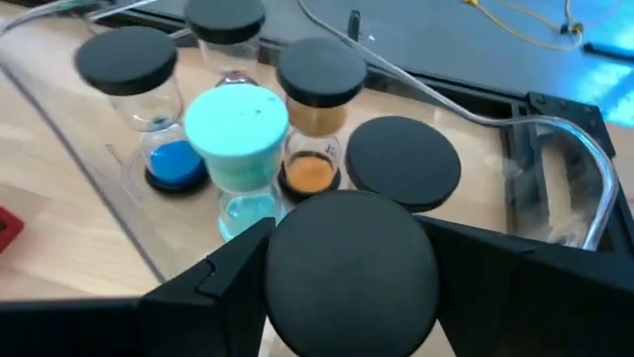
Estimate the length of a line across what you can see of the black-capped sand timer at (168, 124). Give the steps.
Real span ≈ 10.7 cm
Endpoints: (109, 30), (205, 183)
Span in the image = sqrt((205 - 109)^2 + (183 - 30)^2) = 181 px
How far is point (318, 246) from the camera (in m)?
0.082
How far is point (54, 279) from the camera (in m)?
0.189
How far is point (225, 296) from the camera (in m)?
0.062
